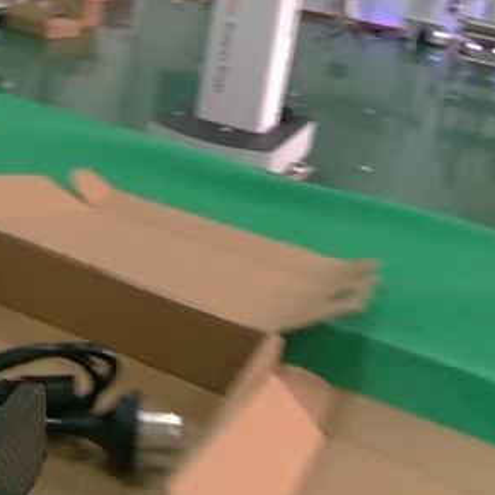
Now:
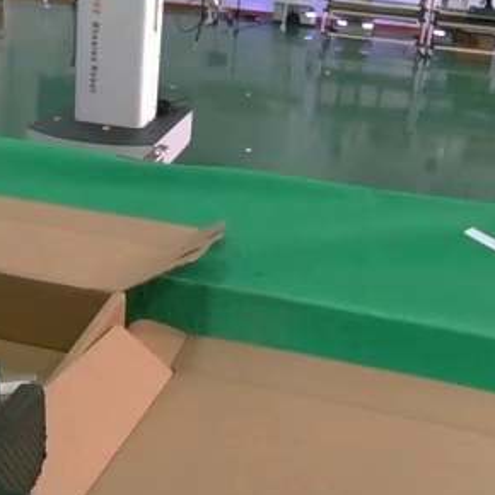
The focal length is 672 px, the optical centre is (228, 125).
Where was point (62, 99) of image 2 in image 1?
[182, 94]
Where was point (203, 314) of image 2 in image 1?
[355, 367]
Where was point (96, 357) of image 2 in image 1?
[254, 413]
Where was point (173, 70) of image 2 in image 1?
[297, 78]
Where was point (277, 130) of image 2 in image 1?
[396, 151]
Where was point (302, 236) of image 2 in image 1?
[461, 289]
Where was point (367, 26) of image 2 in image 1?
out of view
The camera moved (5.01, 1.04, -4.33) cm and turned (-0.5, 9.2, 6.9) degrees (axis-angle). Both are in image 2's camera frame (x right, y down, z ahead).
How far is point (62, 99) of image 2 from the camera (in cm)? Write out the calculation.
In image 1: (182, 94)
Lens distortion: small
Corrected for the turn = (182, 94) rotated by (0.5, -9.2, -6.9) degrees = (68, 100)
Shift in x = 68 − 62 = 6 px, too small to triangulate
Depth by eye ≈ 391.6 cm
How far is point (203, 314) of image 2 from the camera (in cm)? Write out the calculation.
In image 1: (355, 367)
Lens distortion: small
Corrected for the turn = (355, 367) rotated by (0.5, -9.2, -6.9) degrees = (273, 345)
Shift in x = 273 − 203 = 70 px
Pixels from centre = 273 − 228 = 45 px
Depth = (focal length × move right − pixels from centre × move ahead) / shift = (672 × 5.01 − 45 × (-4.33)) / 70 = (3366.72 − (-194.85)) / 70 = 3561.57 / 70 = 50.9 cm
